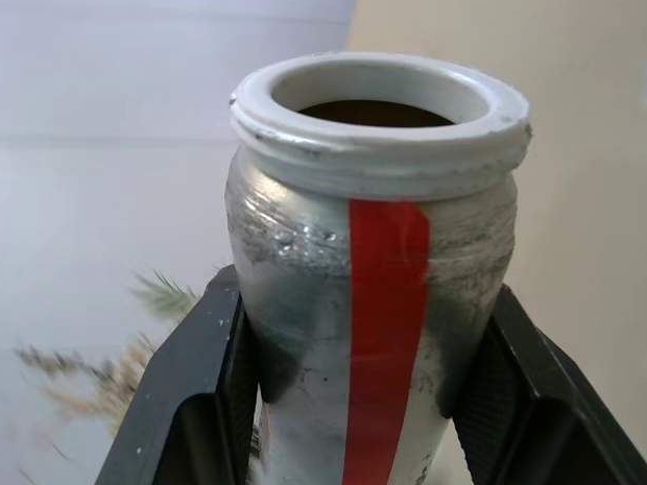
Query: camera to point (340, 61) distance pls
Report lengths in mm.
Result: 66 millimeters
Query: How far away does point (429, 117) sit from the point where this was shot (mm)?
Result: 70 millimeters
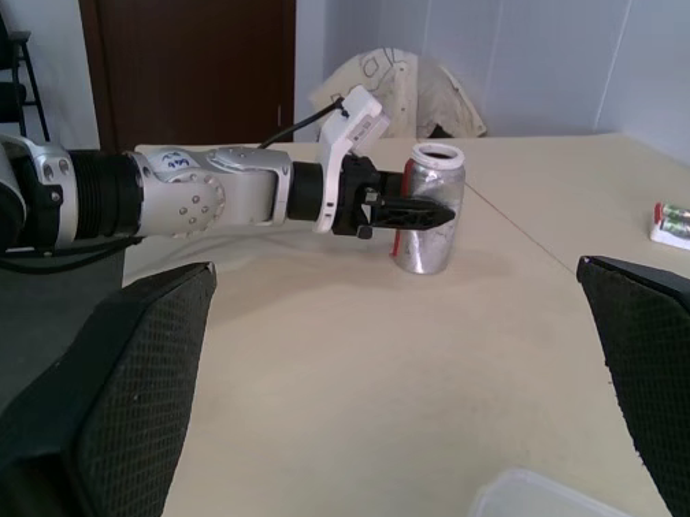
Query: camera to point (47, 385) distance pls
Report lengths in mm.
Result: 62 millimeters
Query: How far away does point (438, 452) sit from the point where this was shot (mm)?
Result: 318 millimeters
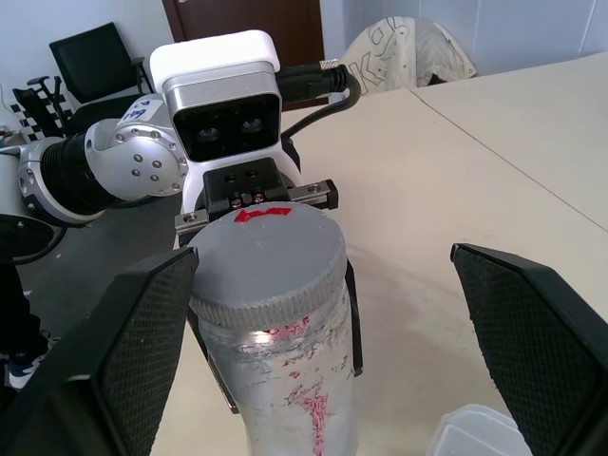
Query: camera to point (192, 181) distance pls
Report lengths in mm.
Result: 186 millimeters
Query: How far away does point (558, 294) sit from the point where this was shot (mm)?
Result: 67 millimeters
